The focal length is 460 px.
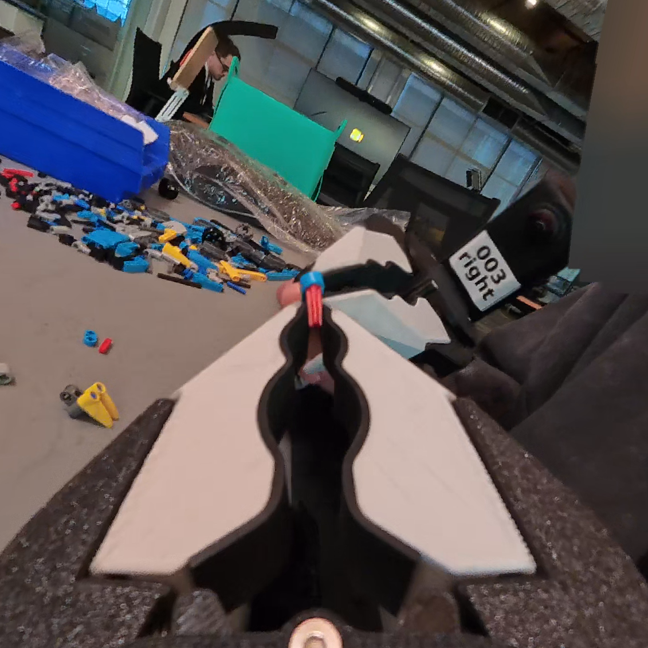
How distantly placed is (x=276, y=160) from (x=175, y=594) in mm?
1596

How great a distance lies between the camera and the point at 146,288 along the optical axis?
0.428 meters

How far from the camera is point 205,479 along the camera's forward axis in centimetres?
7.5

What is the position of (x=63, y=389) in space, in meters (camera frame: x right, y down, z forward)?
(-0.147, 0.037, 0.258)

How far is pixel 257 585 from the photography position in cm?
7.3

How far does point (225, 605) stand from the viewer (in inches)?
2.74

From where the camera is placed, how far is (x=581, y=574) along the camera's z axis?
61 mm

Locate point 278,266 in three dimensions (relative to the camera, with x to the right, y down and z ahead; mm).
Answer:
(-68, -84, 690)

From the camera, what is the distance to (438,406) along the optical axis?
0.300 ft

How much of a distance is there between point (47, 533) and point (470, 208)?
5.281 feet

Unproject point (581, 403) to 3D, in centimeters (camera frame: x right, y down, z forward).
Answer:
(17.0, 5.3, 30.2)

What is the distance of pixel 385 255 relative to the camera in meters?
0.213

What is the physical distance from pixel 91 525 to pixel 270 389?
0.133ft

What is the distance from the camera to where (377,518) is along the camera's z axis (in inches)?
2.71

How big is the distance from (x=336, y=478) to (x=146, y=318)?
0.211 metres

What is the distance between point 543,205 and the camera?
0.802 feet

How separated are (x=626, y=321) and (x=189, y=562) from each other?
0.344 meters
